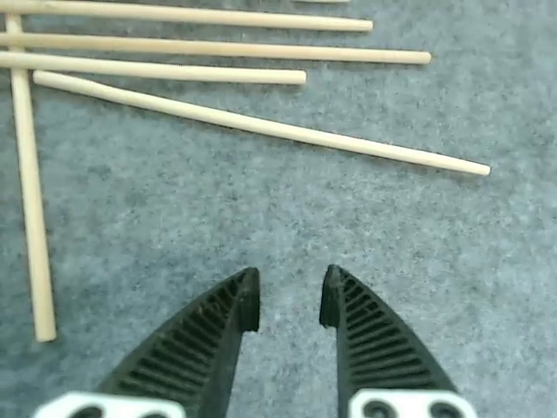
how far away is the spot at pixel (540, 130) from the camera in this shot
19.3 cm
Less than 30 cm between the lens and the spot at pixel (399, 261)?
yes
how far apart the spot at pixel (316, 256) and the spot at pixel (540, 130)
13.1 cm
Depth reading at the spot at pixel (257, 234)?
15.4 cm
